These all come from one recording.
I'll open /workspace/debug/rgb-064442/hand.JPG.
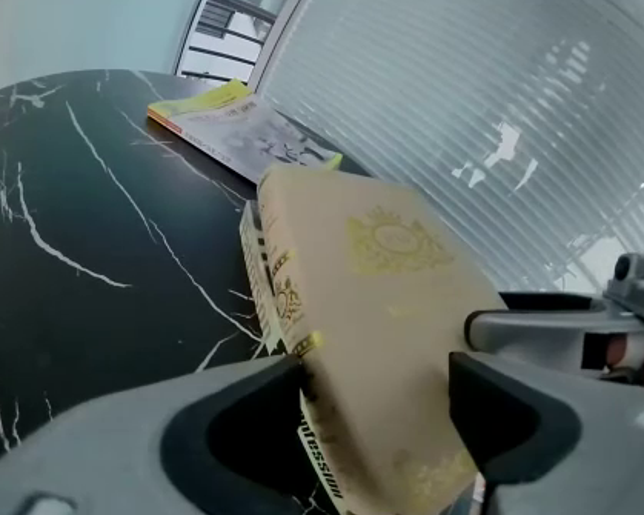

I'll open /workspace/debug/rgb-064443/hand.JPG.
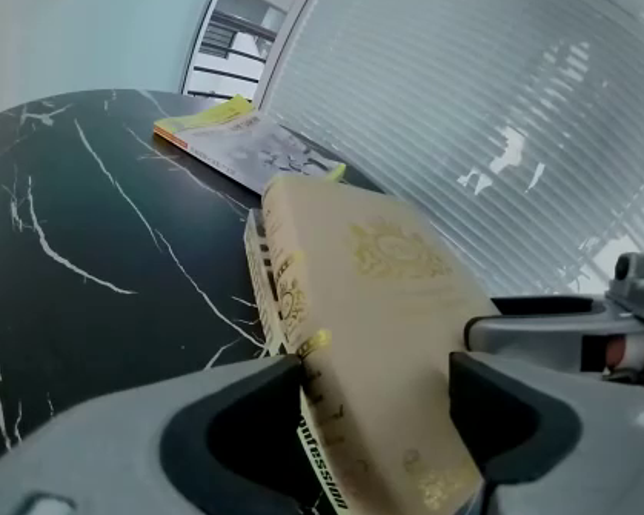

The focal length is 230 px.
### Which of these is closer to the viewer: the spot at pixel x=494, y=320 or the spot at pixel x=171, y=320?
spot at pixel x=494, y=320

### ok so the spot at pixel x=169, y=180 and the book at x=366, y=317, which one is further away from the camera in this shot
spot at pixel x=169, y=180

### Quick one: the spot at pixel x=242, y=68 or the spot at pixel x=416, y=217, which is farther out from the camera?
spot at pixel x=242, y=68

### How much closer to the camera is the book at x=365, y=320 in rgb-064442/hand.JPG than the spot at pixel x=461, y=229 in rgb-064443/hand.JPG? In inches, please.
12.2

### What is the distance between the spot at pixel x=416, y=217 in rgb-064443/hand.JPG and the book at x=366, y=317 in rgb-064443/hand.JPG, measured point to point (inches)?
3.6

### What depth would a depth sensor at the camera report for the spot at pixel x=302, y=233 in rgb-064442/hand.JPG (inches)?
5.1

